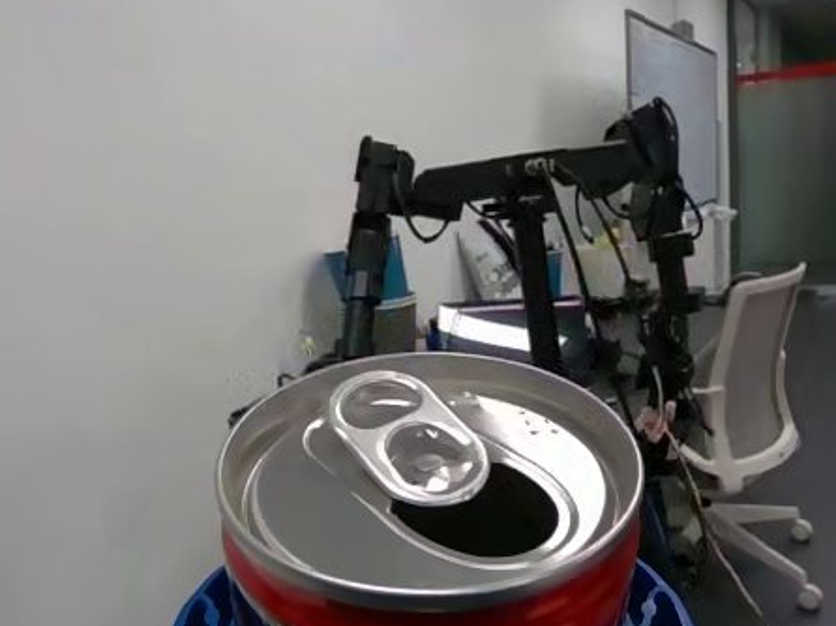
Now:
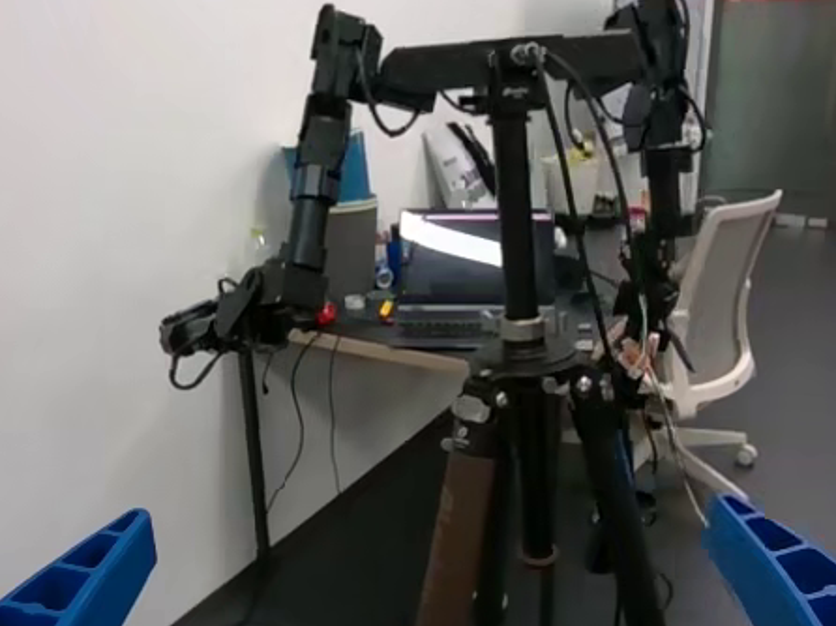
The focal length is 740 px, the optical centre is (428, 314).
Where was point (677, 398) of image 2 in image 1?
[721, 473]
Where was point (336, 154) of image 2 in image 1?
[379, 261]
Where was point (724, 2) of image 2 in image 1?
[738, 87]
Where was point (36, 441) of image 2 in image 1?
[107, 538]
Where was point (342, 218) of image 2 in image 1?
[386, 315]
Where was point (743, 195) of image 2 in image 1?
[772, 269]
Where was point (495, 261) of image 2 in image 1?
[525, 346]
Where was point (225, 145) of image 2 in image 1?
[274, 254]
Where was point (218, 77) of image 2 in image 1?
[265, 195]
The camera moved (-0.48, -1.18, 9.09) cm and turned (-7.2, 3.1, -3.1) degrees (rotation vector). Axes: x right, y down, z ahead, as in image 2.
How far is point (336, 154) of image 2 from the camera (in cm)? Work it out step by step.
Same point in image 1: (379, 261)
Lens distortion: small
Without the rotation = (379, 261) rotated by (7.2, -3.1, 3.1) degrees = (343, 162)
Disparity in y = 162 − 154 = 8 px, too small to triangulate
Depth ≈ 61.9 cm
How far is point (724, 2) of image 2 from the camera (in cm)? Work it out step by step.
Same point in image 1: (738, 87)
Lens distortion: small
Without the rotation = (738, 87) rotated by (7.2, -3.1, 3.1) degrees = (720, 4)
Disparity in x = 720 − 724 = -4 px, too small to triangulate
Depth ≈ 618.4 cm
